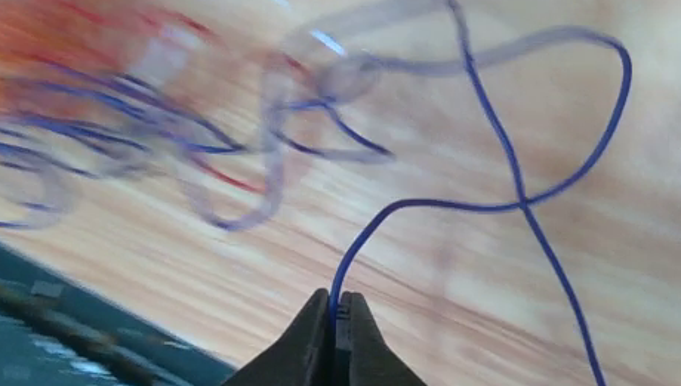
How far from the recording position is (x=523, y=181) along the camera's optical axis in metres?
0.20

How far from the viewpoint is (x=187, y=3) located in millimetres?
233

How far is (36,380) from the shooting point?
31.6 centimetres

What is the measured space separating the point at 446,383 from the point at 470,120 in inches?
3.72

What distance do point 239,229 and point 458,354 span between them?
9.4 cm

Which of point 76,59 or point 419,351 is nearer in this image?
point 419,351

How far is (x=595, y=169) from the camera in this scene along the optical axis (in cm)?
18.9

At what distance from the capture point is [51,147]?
0.904 feet

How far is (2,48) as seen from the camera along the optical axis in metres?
0.27

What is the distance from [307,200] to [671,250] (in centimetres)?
12.1

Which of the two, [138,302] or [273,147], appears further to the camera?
[138,302]

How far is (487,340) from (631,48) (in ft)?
0.34

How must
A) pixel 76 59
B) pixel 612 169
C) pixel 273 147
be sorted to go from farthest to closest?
1. pixel 76 59
2. pixel 273 147
3. pixel 612 169

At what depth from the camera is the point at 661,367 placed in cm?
19.3

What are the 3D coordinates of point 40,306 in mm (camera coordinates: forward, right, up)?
(317, -148, -57)

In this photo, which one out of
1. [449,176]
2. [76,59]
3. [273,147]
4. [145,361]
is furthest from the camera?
[145,361]

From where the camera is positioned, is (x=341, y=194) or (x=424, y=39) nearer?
(x=424, y=39)

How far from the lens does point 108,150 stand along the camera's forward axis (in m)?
0.26

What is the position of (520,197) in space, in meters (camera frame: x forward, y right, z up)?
(0.200, 0.057, -0.002)

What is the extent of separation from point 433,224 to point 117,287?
148 mm

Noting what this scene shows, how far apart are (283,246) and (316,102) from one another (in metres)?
0.06

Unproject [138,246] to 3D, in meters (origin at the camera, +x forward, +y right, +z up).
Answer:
(0.268, -0.084, -0.023)

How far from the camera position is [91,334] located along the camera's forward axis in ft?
1.00
